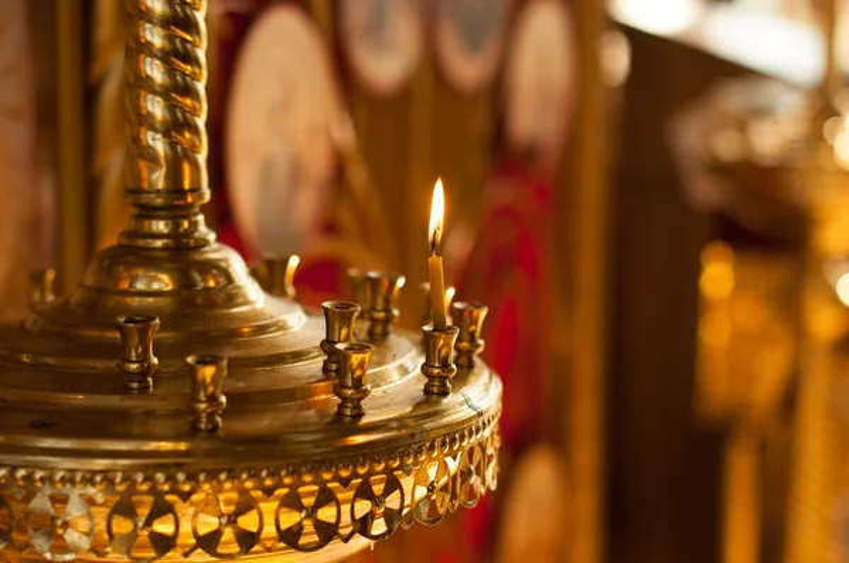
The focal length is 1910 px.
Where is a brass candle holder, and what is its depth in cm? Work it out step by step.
Location: (137, 350)
Edges: (136, 316), (139, 389)
Apparent span = √((139 − 136)² + (389 − 316)²) = 73 px
Actual span ≈ 2.7 cm
Depth = focal length × actual span ÷ apparent span = 1910 × 2.7 ÷ 73 = 70.6 cm
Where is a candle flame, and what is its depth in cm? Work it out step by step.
Location: (436, 215)
Edges: (433, 253), (440, 178)
Apparent span = √((440 − 433)² + (253 − 178)²) = 75 px
Actual span ≈ 3.1 cm
Depth = focal length × actual span ÷ apparent span = 1910 × 3.1 ÷ 75 = 78.9 cm
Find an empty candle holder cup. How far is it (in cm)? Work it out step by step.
Location: (353, 378)
Edges: (350, 416), (355, 343)
Apparent span = √((355 − 350)² + (416 − 343)²) = 73 px
Actual span ≈ 2.8 cm
Depth = focal length × actual span ÷ apparent span = 1910 × 2.8 ÷ 73 = 73.3 cm
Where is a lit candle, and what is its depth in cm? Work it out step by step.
Location: (437, 260)
Edges: (436, 181), (439, 330)
Apparent span = √((439 − 436)² + (330 − 181)²) = 149 px
Actual span ≈ 5.9 cm
Depth = focal length × actual span ÷ apparent span = 1910 × 5.9 ÷ 149 = 75.6 cm
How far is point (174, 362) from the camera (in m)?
0.738
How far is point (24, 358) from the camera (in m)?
0.748
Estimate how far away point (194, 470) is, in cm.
67.4
